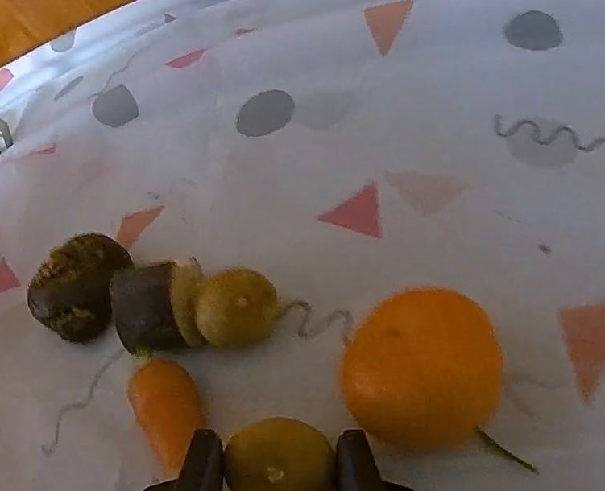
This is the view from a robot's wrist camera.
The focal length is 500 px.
Is the surface at column 277, row 421 located more distant from the camera compared to the surface at column 528, row 214?
No.
The surface at column 219, row 123 is how far from the camera? Measure in centimetres.
Approximately 24.4 centimetres.
Report the depth value at the surface at column 219, row 257. Measure in centimetres.
Maybe 18.8 centimetres.
How far away does the surface at column 254, row 285 sit from the point where this was shot? Measure in centimetres.
15.0 centimetres, roughly.
camera to the surface at column 459, row 154 distance pls
Measure in centimetres.
Somewhere near 18.3 centimetres.
How much distance lies between the surface at column 528, row 214 and the surface at column 433, row 189, point to point? Measure in centimetres.
Roughly 3.6 centimetres in a straight line.
How far would I have to move to get from the surface at column 459, row 154 to the surface at column 219, row 123 in a straight line? Measure in centimetres.
Straight line: 12.2 centimetres.
Could you estimate how far the surface at column 433, row 189 is from the camera? Measure in centimetres.
The surface at column 433, row 189 sits about 17.7 centimetres away.
